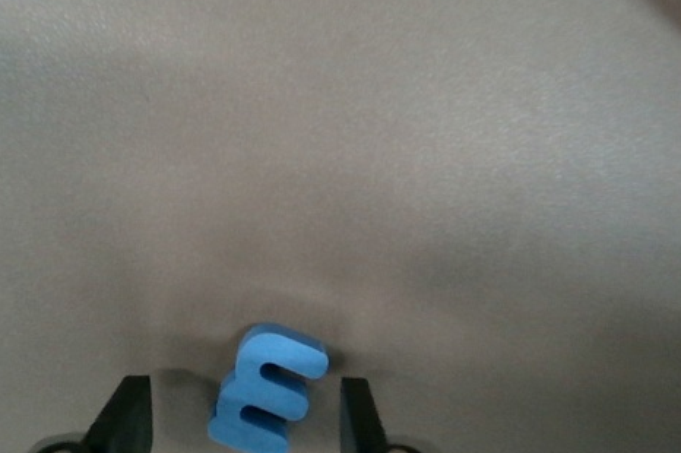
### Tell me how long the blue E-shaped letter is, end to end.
3.7cm.

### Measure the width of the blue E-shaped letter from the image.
2.4cm.

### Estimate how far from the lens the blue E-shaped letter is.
15.5cm.

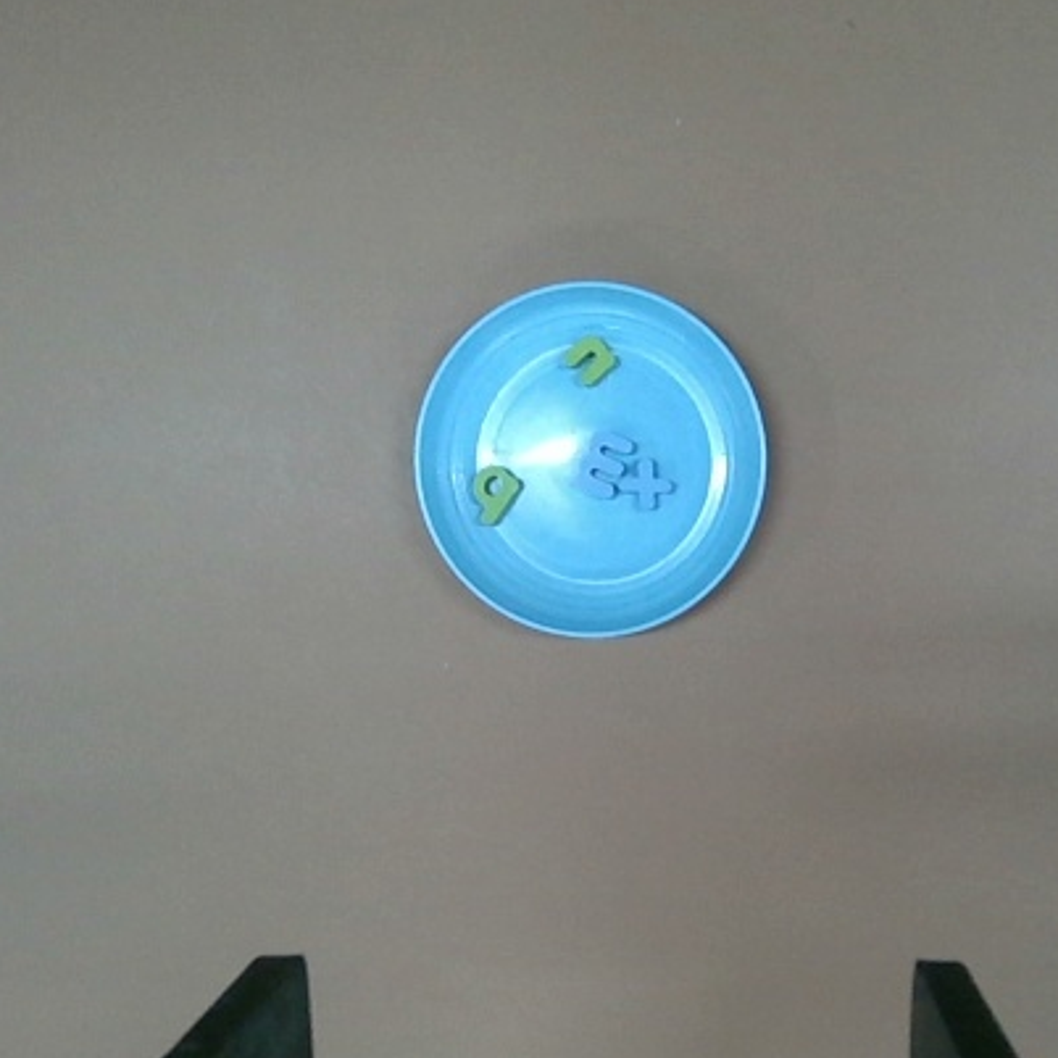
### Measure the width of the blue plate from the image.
20.0cm.

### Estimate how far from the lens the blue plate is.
59.4cm.

